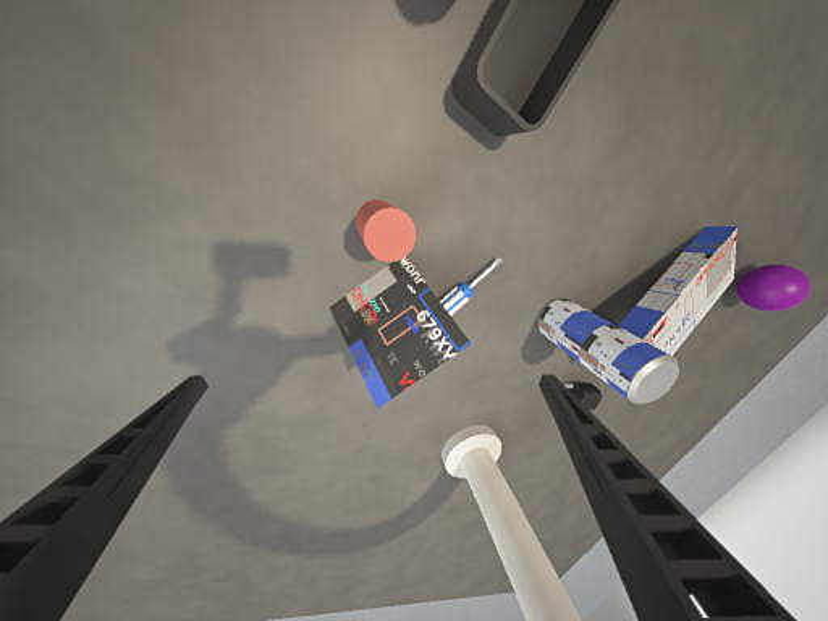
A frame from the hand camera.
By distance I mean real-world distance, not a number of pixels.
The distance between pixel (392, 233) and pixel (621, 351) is 23.4 cm.
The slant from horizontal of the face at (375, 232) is 0°.
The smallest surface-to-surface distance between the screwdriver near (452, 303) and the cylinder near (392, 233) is 8.4 cm.
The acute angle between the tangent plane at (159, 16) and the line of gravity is 90°.
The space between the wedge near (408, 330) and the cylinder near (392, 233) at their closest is 2.0 cm.
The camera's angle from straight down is 30°.
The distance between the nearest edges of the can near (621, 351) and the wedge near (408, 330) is 14.7 cm.
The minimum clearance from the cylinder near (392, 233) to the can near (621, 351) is 21.0 cm.
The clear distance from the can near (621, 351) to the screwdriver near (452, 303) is 9.9 cm.
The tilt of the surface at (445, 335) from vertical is 30°.
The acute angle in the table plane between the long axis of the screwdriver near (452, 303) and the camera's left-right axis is 40°.
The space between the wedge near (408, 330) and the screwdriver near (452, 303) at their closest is 0.7 cm.
